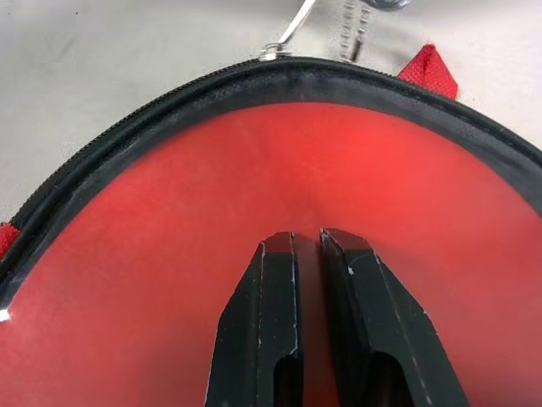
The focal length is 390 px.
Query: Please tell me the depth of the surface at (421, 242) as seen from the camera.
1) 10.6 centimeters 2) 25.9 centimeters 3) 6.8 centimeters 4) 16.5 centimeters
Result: 1
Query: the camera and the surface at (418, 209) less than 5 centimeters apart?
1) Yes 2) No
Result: 2
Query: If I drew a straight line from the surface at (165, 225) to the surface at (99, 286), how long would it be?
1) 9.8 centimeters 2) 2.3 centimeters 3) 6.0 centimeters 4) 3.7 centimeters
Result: 2
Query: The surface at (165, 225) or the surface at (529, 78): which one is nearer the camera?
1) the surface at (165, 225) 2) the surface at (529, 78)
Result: 1
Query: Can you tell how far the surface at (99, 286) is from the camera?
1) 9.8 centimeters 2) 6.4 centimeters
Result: 1
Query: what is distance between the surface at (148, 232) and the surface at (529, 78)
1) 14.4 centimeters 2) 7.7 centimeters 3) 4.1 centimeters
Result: 1
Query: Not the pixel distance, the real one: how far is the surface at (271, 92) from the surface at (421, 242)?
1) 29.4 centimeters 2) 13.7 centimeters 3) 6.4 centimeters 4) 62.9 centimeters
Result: 3
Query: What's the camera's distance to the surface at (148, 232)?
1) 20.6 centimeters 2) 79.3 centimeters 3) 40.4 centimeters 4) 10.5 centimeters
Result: 4
